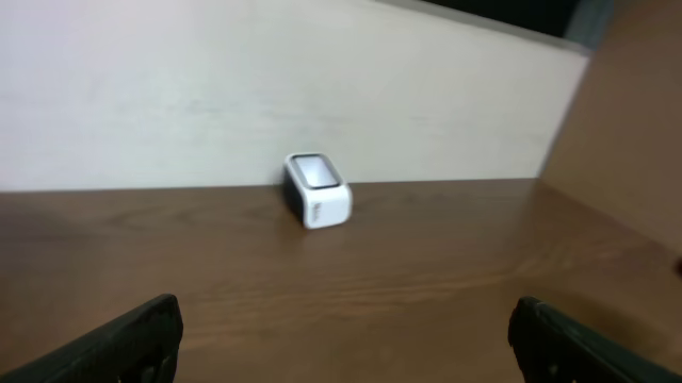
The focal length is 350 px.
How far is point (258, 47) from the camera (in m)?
0.560
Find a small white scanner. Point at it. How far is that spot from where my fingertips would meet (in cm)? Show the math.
Where the fingertips would meet: pixel (340, 314), depth: about 9.5 cm
Small white scanner: pixel (318, 197), depth: about 55.1 cm
Ahead = object depth - fingertip depth = 55.1 - 9.5 = 45.6 cm
Right of the fingertips: about -4.0 cm
Down from the fingertips: about -2.6 cm
Straight-line distance = sqrt(ahead^2 + right^2 + down^2) = sqrt(45.6^2 + (-4.0)^2 + (-2.6)^2) = 45.8 cm
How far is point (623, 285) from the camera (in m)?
0.589
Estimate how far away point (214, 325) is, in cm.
36.6
